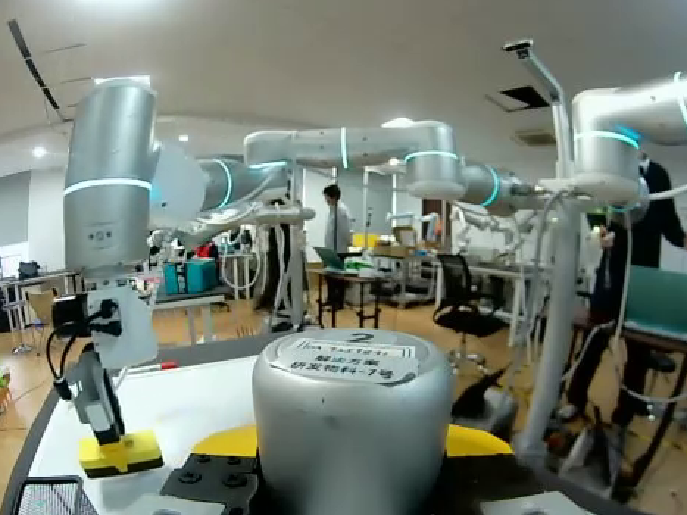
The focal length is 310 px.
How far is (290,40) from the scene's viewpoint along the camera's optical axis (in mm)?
2109

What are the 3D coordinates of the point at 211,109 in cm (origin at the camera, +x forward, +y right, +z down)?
(332.8, -164.2, -187.8)

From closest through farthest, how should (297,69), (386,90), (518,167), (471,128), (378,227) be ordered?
(297,69), (386,90), (471,128), (518,167), (378,227)

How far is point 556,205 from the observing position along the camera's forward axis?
770 millimetres

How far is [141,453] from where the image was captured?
0.24 meters

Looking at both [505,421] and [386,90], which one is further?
[386,90]

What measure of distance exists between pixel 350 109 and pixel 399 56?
133.3 cm

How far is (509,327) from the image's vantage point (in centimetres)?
308.2

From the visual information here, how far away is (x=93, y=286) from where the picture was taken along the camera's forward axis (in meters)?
0.22

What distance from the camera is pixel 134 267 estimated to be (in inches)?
10.01

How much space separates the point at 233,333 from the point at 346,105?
115.00 inches

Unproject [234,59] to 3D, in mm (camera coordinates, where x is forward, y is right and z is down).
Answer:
(2302, -995, -1830)

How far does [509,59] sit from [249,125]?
326.1 centimetres

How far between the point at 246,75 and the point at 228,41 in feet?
2.11

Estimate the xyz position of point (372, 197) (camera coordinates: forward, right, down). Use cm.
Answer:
(530.8, 49.9, -103.4)

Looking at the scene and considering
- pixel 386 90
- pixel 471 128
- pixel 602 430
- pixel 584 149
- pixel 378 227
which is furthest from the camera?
pixel 378 227

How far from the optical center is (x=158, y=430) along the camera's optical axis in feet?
1.16

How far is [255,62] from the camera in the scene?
2410 mm

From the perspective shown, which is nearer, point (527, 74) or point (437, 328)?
point (527, 74)

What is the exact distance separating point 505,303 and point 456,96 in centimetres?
244.8

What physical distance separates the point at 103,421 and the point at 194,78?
331.7cm

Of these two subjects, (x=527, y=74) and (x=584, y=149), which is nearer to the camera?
(x=584, y=149)

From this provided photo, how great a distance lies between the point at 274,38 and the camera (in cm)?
205.9
